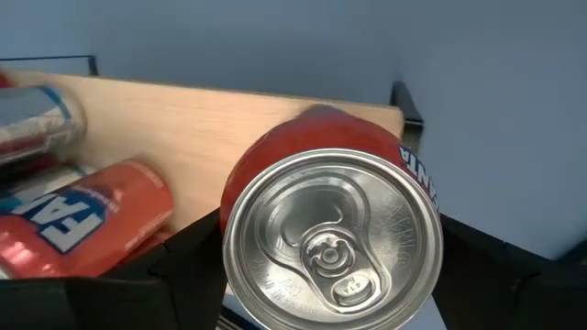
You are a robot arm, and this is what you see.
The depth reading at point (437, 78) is 33.0 cm.
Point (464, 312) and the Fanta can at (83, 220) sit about 21.4 cm from each other.
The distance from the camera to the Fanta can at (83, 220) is 18.9 cm.
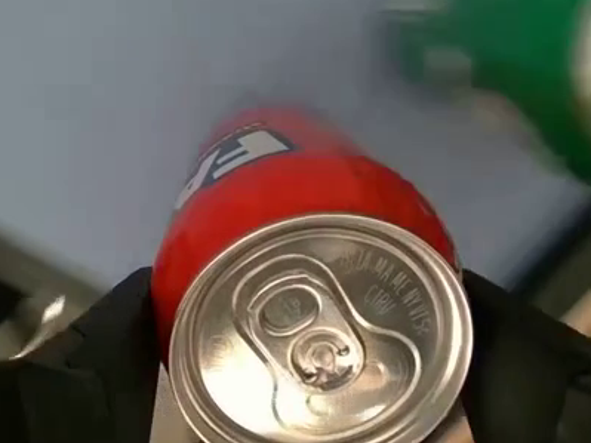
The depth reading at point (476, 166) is 20.6 cm.
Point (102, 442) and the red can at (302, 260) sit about 4.2 cm from each other.
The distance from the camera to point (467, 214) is 21.3 cm.
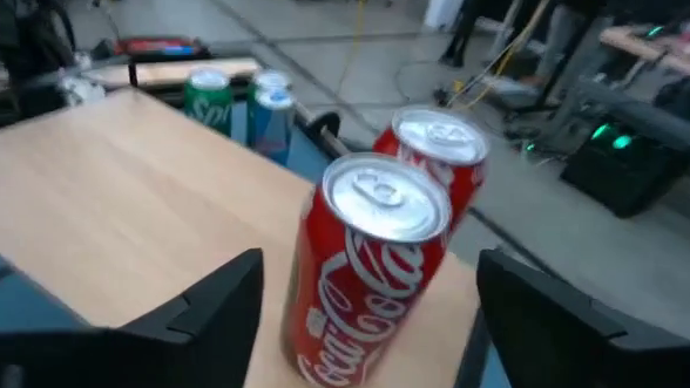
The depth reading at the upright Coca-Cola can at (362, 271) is 14.1 cm.
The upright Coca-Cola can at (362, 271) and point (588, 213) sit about 247.2 cm from each other.
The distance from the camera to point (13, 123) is 53.5 cm.
